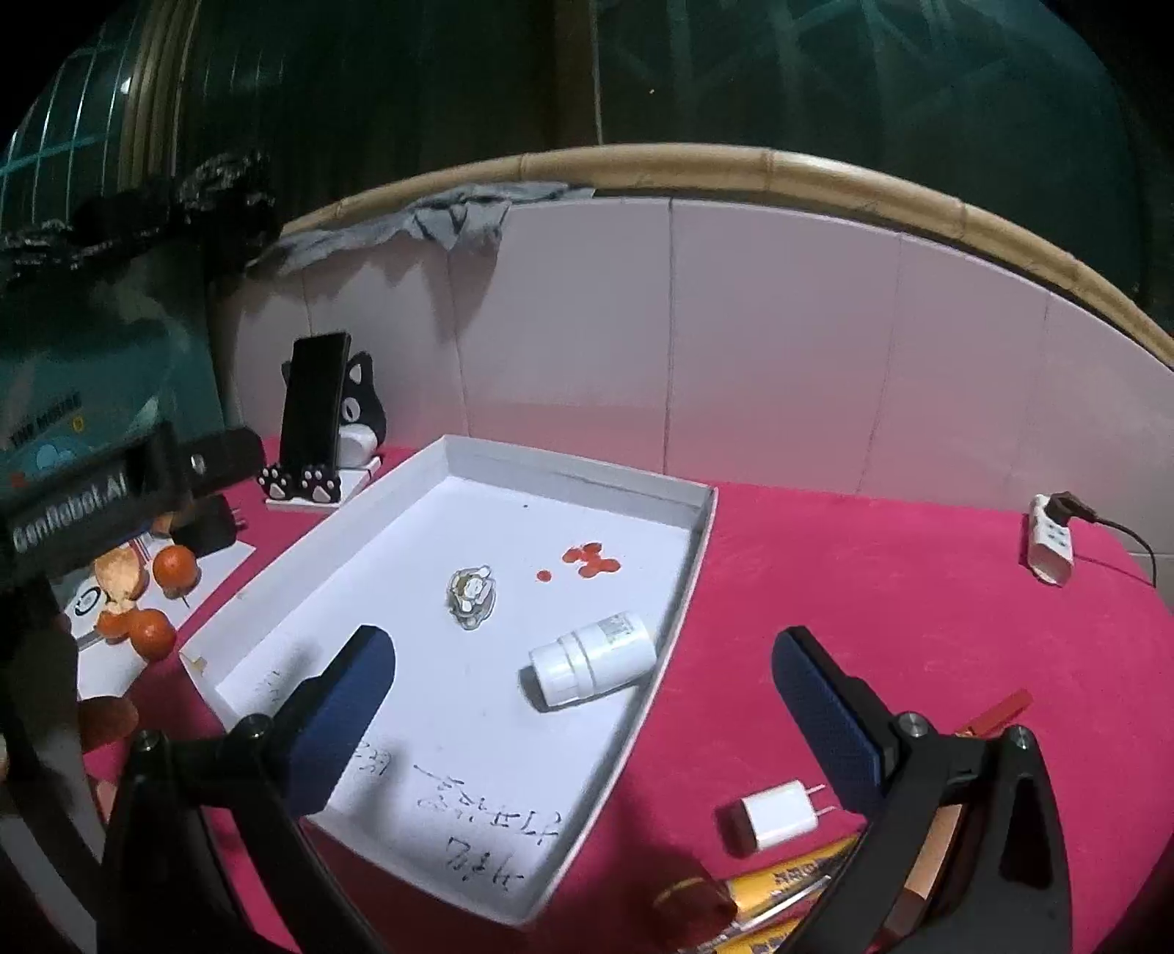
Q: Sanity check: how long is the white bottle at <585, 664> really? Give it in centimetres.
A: I'd say 6 centimetres.
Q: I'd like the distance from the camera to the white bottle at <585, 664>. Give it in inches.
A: 8 inches.
